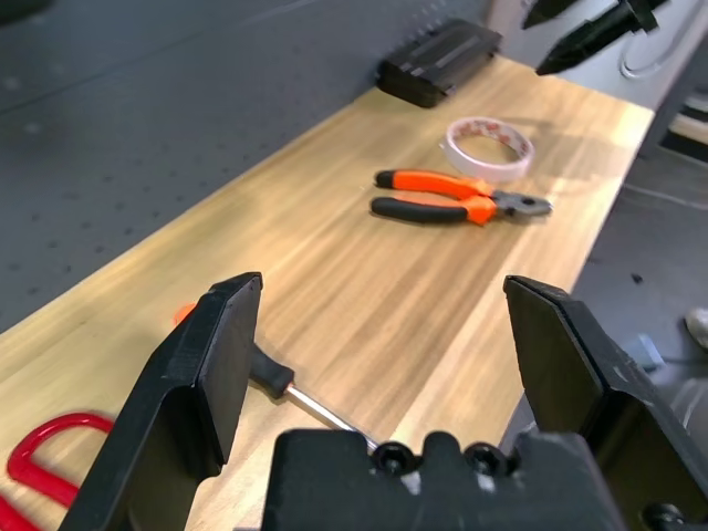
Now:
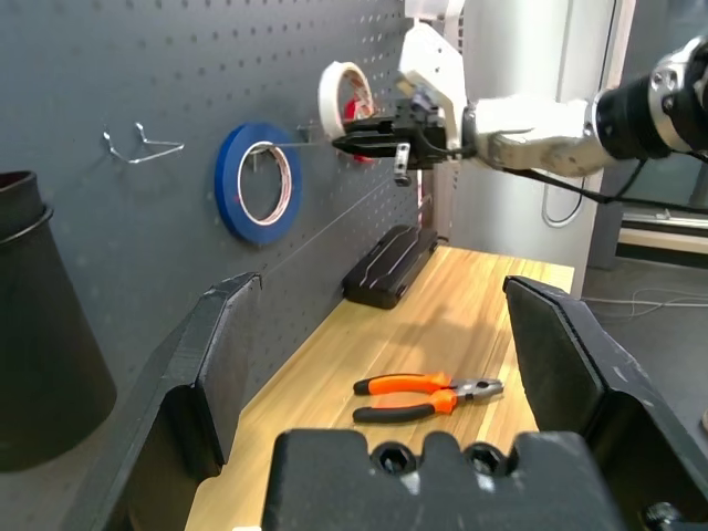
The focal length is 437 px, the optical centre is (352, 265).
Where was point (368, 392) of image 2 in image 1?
[392, 185]
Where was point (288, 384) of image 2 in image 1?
[299, 159]
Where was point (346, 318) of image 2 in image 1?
[377, 107]
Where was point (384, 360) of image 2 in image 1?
[416, 157]
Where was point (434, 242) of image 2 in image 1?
[494, 47]
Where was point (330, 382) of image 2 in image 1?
[348, 167]
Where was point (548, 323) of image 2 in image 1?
on the gripper
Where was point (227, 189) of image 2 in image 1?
out of view
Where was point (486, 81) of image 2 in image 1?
out of view
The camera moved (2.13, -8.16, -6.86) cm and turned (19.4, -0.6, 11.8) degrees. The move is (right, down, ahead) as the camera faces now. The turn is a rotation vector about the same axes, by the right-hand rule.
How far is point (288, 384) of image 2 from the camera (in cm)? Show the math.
Same point in image 1: (299, 159)
Lens distortion: small
Corrected for the turn = (299, 159) rotated by (-19.4, 0.6, -11.8) degrees = (300, 320)
Parallax in y = 320 - 384 = -64 px
Pixels from centre = 320 - 265 = 55 px
Depth = (focal length * move down - pixels from centre * move ahead) / parallax = (437 * (-8.16) - 55 * (-6.86)) / (-64) = (-3565.92 - (-377.3)) / (-64) = -3188.62 / (-64) = 49.8 cm
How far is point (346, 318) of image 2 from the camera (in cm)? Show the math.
Same point in image 1: (377, 107)
Lens distortion: small
Corrected for the turn = (377, 107) rotated by (-19.4, 0.6, -11.8) degrees = (364, 258)
Parallax in y = 258 - 318 = -60 px
Pixels from centre = 258 - 265 = -7 px
Depth = (focal length * move down - pixels from centre * move ahead) / parallax = (437 * (-8.16) - (-7) * (-6.86)) / (-60) = (-3565.92 - 48.02) / (-60) = -3613.94 / (-60) = 60.2 cm
